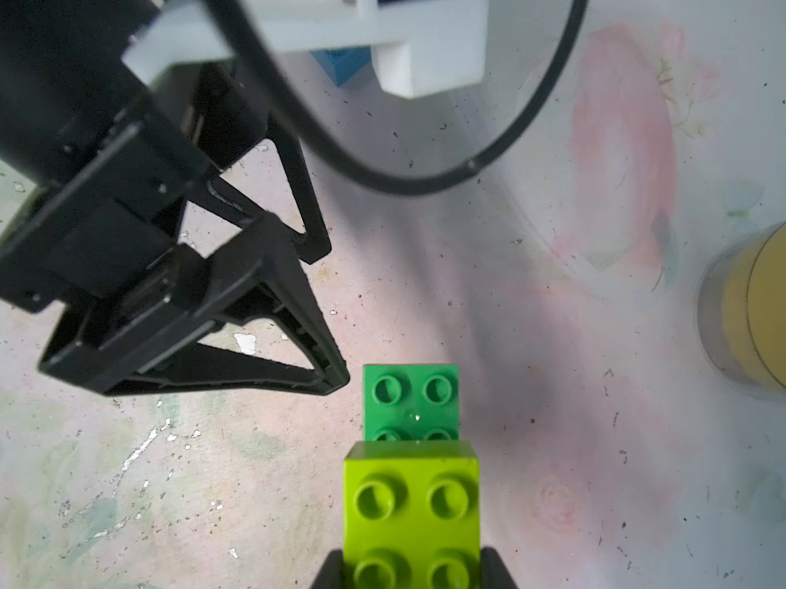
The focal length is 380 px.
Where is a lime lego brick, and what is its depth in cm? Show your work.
Pixel: (411, 484)
Edge pixels: (344, 557), (479, 556)
Size in the image = sqrt((479 - 344)**2 + (557 - 556)**2) = 135 px
Physical size ~ 2.9 cm
Distance from the camera = focal length * physical size / size in the image = 380 * 2.9 / 135 = 8.2 cm
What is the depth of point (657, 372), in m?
0.28
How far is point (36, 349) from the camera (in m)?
0.25
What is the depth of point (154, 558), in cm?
24.8
